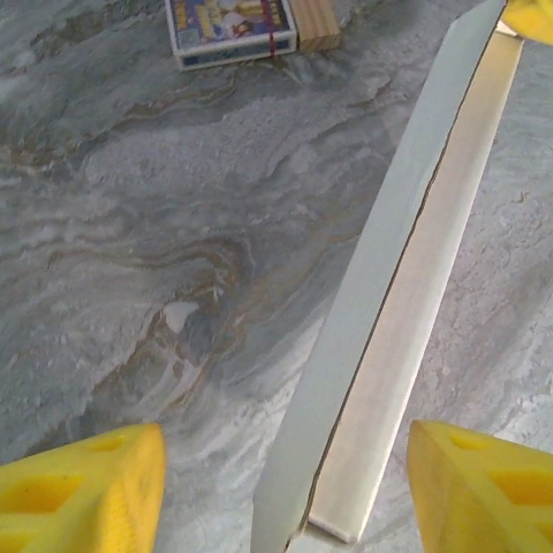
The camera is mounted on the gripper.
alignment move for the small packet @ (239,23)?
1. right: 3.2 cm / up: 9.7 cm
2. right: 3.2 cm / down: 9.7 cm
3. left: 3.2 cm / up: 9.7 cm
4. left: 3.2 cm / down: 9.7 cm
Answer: 3. left: 3.2 cm / up: 9.7 cm
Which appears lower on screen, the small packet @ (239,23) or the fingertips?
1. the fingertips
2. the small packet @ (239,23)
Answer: 1. the fingertips
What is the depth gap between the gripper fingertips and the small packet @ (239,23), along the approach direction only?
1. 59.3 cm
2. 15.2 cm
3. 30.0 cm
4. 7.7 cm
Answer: 3. 30.0 cm
